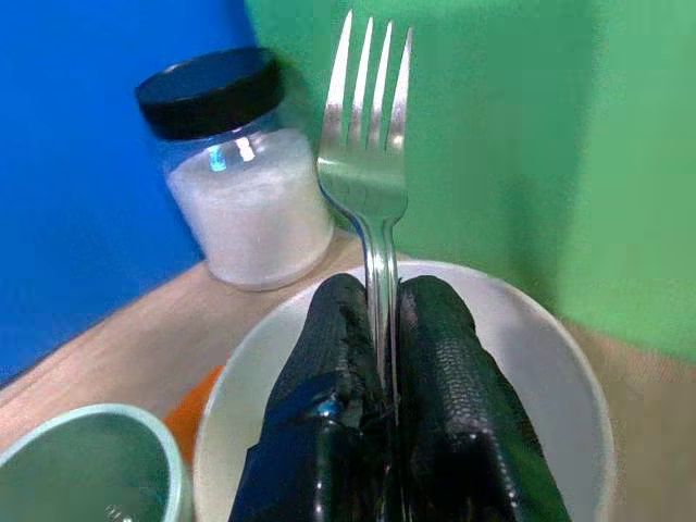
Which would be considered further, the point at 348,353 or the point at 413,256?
the point at 413,256

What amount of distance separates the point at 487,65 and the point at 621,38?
5.3 centimetres

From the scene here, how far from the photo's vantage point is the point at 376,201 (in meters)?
0.116

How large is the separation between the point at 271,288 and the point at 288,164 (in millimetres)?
94

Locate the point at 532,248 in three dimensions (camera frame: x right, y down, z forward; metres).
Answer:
(0.099, -0.005, 0.235)

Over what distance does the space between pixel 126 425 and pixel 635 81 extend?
0.781ft

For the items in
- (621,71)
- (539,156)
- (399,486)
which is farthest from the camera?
(539,156)

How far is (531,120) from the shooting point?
194mm

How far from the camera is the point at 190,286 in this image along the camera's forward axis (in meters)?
0.378

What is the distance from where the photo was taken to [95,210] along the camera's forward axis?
0.324 meters

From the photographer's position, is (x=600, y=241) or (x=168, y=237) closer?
(x=600, y=241)

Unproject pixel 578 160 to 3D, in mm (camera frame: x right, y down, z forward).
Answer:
(100, -42, 191)

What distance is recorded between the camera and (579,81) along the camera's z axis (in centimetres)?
17.1

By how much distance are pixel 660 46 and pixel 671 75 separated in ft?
0.036

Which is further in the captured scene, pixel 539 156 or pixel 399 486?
pixel 539 156

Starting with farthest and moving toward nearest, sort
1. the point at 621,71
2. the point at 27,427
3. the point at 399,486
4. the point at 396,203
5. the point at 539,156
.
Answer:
the point at 27,427
the point at 539,156
the point at 621,71
the point at 396,203
the point at 399,486

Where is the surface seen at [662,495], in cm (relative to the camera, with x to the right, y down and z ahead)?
(14.0, 10.5, 19.6)

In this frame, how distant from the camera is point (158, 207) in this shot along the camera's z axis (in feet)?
1.151

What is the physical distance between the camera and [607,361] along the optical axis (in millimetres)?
247

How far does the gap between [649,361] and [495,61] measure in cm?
18.3

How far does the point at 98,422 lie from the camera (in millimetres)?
184

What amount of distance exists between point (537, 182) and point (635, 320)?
0.085 m

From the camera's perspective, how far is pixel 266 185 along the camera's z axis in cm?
29.0
